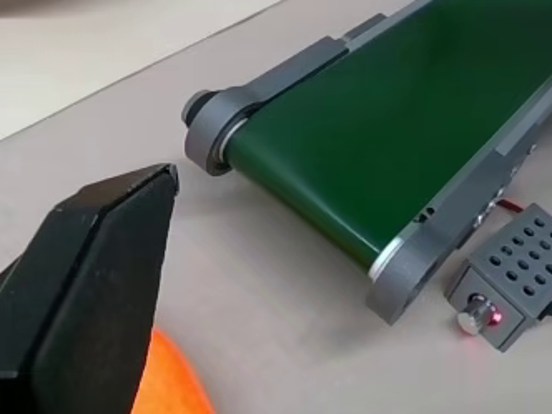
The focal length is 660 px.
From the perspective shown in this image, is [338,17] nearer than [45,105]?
No

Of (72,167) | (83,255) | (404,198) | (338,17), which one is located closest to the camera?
(83,255)

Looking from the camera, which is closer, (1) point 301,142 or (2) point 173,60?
(1) point 301,142

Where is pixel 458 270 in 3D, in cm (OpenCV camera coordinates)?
(8.5, 3.0, 30.2)

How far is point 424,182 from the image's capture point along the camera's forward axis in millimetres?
260

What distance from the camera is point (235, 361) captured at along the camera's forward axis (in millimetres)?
267

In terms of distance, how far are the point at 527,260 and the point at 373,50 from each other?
0.121 m

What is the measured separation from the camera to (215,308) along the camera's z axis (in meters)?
0.281

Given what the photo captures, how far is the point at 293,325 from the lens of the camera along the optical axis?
0.282 m

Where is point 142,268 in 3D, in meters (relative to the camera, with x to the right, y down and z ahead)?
(-0.017, 0.008, 0.089)

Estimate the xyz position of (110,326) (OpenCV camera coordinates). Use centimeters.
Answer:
(-1.8, 1.3, 7.7)

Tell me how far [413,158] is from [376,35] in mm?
82

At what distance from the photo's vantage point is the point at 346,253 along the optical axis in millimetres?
242

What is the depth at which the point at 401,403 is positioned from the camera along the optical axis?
0.872 ft

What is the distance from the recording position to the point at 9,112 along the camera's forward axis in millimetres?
329

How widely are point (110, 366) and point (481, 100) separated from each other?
10.03 inches

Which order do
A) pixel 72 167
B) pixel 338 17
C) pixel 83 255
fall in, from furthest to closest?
1. pixel 338 17
2. pixel 72 167
3. pixel 83 255

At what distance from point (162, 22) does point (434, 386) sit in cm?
25.8

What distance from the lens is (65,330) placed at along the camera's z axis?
0.219 feet

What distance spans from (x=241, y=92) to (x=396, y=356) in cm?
12.9

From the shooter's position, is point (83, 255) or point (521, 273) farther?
point (521, 273)

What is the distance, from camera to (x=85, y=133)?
32.9 centimetres

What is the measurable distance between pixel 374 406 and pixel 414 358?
29 mm
